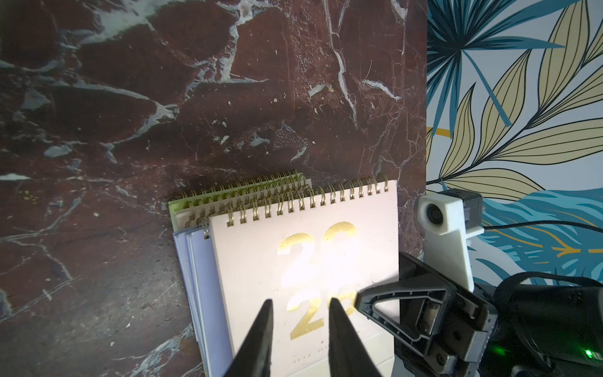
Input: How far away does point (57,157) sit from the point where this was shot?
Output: 5.9 inches
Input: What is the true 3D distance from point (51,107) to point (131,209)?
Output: 3.2 inches
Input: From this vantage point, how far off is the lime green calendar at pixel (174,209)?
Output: 7.3 inches
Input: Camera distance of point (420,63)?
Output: 18.4 inches
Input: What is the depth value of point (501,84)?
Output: 17.9 inches
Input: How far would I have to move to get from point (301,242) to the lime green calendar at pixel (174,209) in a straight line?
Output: 4.6 inches
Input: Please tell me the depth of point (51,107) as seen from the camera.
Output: 5.7 inches
